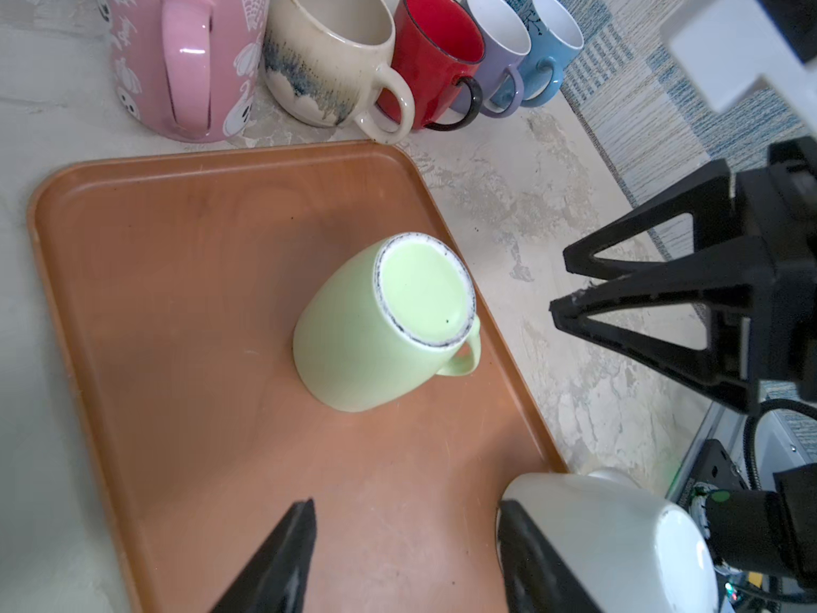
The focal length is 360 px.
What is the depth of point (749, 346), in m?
0.13
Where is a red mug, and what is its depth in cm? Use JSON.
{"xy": [444, 68], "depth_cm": 31.2}
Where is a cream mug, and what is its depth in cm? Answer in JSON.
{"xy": [329, 42], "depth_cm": 24.0}
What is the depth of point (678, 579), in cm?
18.0
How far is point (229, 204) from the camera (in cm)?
25.1
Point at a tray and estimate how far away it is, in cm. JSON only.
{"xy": [190, 249], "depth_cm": 22.7}
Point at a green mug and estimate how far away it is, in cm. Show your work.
Location: (386, 325)
Edge pixels: (358, 253), (407, 391)
Span in pixels = √((407 - 358)² + (391 - 253)²) = 146 px
Actual span ≈ 7.0 cm
Distance = focal length × actual span / span in pixels = 360 × 7.0 / 146 = 17.3 cm
